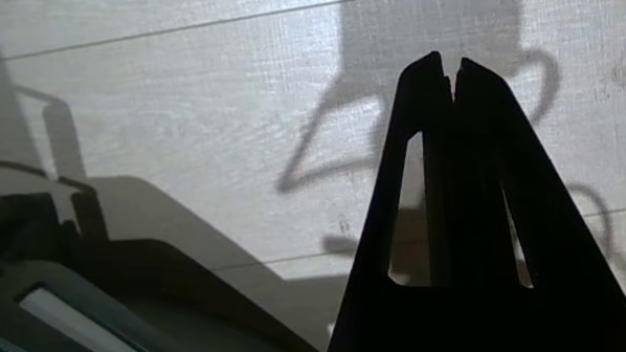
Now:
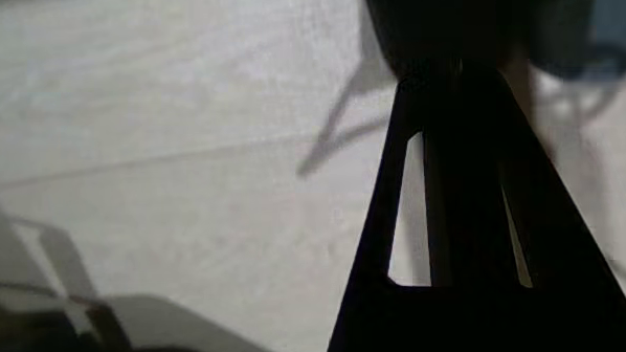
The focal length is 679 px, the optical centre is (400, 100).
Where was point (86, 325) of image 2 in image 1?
[69, 211]
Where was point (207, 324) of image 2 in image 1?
[183, 212]
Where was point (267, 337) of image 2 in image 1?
[238, 228]
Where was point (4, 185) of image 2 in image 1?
[23, 56]
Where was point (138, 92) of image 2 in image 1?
out of view
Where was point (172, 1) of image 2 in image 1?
out of view
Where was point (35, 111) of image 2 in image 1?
out of view
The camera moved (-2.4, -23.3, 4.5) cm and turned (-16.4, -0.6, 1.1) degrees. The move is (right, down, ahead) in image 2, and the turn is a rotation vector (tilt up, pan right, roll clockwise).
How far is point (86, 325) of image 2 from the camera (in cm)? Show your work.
In image 1: (69, 211)
Lens distortion: small
Corrected for the turn = (69, 211) rotated by (16.4, 0.6, -1.1) degrees = (80, 21)
Shift in y = 21 - 325 = -304 px
Pixels from centre = 21 - 100 = -79 px
Depth = (focal length * move down - pixels from centre * move ahead) / shift = (679 * (-23.3) - (-79) * 4.5) / (-304) = (-15820.7 - (-355.5)) / (-304) = -15465.2 / (-304) = 50.9 cm
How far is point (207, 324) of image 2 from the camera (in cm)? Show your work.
In image 1: (183, 212)
Lens distortion: small
Corrected for the turn = (183, 212) rotated by (16.4, 0.6, -1.1) degrees = (193, 20)
Shift in y = 20 - 324 = -304 px
Pixels from centre = 20 - 100 = -80 px
Depth = (focal length * move down - pixels from centre * move ahead) / shift = (679 * (-23.3) - (-80) * 4.5) / (-304) = (-15820.7 - (-360)) / (-304) = -15460.7 / (-304) = 50.9 cm
